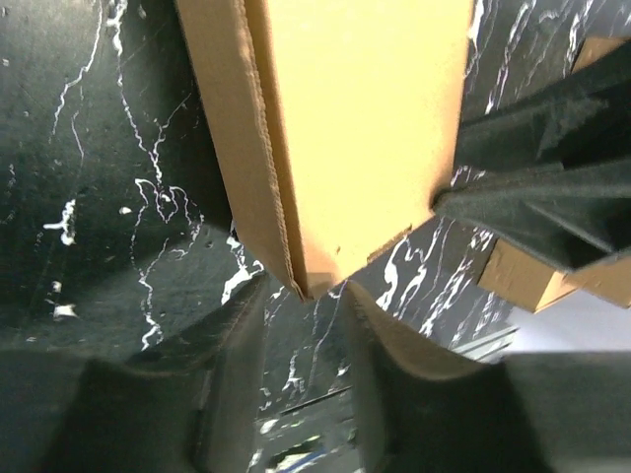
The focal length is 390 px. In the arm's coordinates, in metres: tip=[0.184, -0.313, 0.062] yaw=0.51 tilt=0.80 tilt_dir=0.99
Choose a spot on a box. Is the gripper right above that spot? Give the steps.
Box: at (331, 98)
Spot straight below the gripper: (303, 288)
Gap right in the image ≈ 0.005 m
Gap up in the image ≈ 0.071 m
Image right, in the arm's axes = (cos(yaw), sin(yaw)) = (cos(0.51), sin(0.51)) = (0.873, 0.488)
Image up, in the arm's axes = (-sin(yaw), cos(yaw)) = (-0.488, 0.873)
Move = gap right × image right + gap up × image up = 0.005 × (0.873, 0.488) + 0.071 × (-0.488, 0.873) = (-0.030, 0.064) m
New position = tip + move = (0.184, -0.313) + (-0.030, 0.064) = (0.154, -0.249) m
Distance to move = √((-0.030)² + 0.064²) = 0.071 m
Lined up (within 0.02 m)? 0.071 ≥ 0.02, so no
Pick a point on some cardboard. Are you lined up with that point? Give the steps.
Cardboard: at (525, 281)
Spot straight below the gripper: (303, 288)
Gap right in the image ≈ 0.300 m
Gap up in the image ≈ -0.146 m
Image right, in the arm's axes = (cos(yaw), sin(yaw)) = (cos(0.51), sin(0.51)) = (0.873, 0.488)
Image up, in the arm's axes = (-sin(yaw), cos(yaw)) = (-0.488, 0.873)
Move = gap right × image right + gap up × image up = 0.300 × (0.873, 0.488) + (-0.146) × (-0.488, 0.873) = (0.333, 0.019) m
New position = tip + move = (0.184, -0.313) + (0.333, 0.019) = (0.517, -0.294) m
Distance to move = √(0.333² + 0.019²) = 0.334 m
Lined up (within 0.02 m)? 0.334 ≥ 0.02, so no
